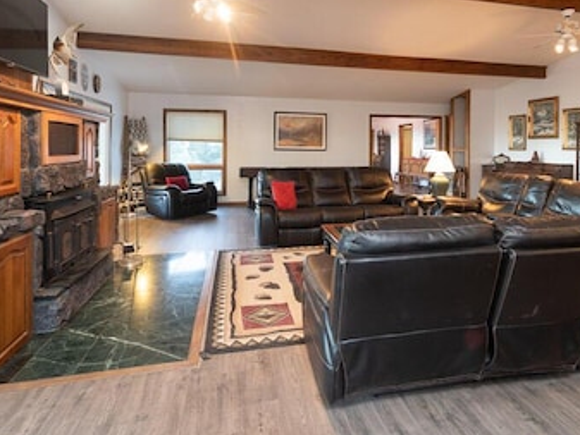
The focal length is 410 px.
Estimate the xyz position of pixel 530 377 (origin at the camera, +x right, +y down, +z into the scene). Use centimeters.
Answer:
(134, 87, 222)

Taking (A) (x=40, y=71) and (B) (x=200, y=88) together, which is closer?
(A) (x=40, y=71)

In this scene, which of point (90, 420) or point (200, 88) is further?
point (200, 88)

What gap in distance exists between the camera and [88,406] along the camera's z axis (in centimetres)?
218

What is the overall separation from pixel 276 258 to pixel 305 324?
2207 mm

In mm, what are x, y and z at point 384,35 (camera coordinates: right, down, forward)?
(1448, -2767, 5838)

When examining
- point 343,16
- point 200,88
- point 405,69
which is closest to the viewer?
point 343,16

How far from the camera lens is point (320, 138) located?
30.5ft

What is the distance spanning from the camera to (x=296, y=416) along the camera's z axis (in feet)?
6.60

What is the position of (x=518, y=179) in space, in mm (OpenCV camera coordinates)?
(2799, -468, 4708)

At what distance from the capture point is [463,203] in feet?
16.6

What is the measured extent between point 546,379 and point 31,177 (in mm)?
3425

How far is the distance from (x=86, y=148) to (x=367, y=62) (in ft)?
15.2

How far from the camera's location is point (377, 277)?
1748mm

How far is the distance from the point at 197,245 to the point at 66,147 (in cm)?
224

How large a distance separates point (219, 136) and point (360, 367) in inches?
307

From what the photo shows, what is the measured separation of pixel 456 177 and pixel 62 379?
8.03 m

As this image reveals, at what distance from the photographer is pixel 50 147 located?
3225mm

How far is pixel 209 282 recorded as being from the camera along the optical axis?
3952mm

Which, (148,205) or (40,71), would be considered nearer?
(40,71)

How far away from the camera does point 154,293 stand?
3740 mm

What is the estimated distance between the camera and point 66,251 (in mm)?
3353

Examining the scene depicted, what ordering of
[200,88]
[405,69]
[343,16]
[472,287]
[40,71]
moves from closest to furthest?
[472,287] < [40,71] < [343,16] < [405,69] < [200,88]
